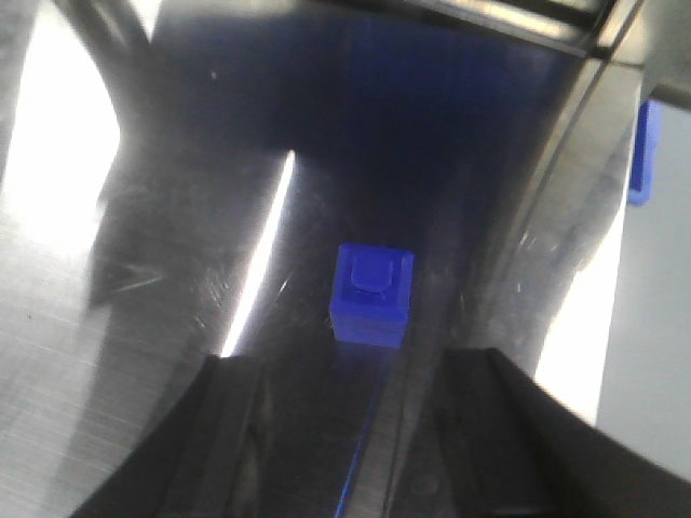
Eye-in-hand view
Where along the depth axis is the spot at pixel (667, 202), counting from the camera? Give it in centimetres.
115.4 centimetres.
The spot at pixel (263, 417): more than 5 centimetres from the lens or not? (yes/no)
yes
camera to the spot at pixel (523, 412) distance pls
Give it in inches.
The camera is 3.4 inches from the spot at pixel (523, 412).
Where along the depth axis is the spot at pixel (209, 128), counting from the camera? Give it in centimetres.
43.4 centimetres from the camera.
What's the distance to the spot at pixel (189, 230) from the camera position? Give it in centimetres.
That's 39.4 centimetres.
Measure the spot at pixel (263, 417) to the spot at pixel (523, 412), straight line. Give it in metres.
approx 0.046 metres
